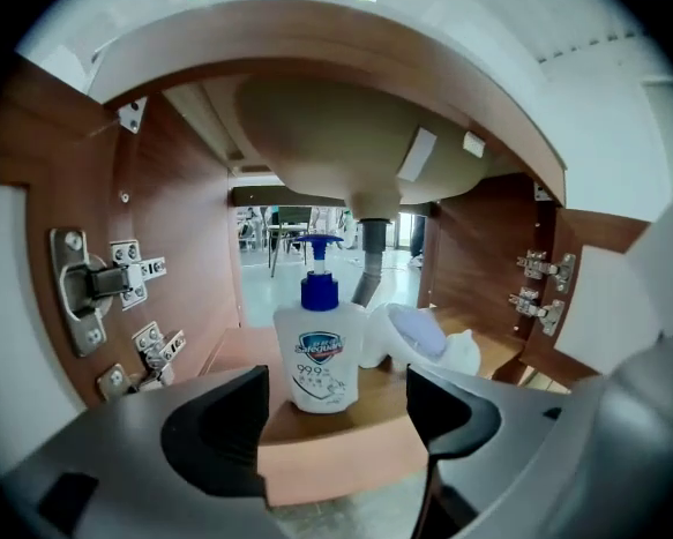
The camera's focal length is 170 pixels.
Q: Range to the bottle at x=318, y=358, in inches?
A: 5in
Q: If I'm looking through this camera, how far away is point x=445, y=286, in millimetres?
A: 458mm
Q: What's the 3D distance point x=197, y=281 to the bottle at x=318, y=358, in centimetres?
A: 20cm
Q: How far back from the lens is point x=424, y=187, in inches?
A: 9in
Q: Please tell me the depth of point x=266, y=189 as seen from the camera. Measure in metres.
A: 0.36m
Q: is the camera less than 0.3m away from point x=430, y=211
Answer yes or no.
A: no
